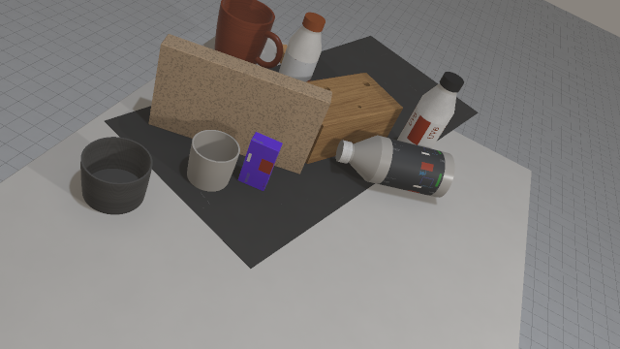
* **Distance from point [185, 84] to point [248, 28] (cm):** 18.7
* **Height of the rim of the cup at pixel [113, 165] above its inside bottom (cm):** 4.5
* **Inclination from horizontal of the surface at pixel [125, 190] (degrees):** 88
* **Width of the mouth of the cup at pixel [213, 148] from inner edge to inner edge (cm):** 5.2
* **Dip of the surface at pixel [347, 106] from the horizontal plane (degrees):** 0
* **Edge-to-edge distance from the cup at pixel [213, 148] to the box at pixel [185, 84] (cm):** 2.9
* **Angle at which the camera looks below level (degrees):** 40
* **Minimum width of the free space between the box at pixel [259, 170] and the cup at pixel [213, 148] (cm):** 0.9
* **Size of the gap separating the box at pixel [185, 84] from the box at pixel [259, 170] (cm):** 3.1
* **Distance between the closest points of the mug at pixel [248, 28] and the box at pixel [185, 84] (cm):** 15.5
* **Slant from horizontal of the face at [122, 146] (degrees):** 88
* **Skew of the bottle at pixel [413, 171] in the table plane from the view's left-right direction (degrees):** 2
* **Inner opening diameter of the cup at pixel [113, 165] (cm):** 6.7
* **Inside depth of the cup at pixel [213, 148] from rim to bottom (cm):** 4.5
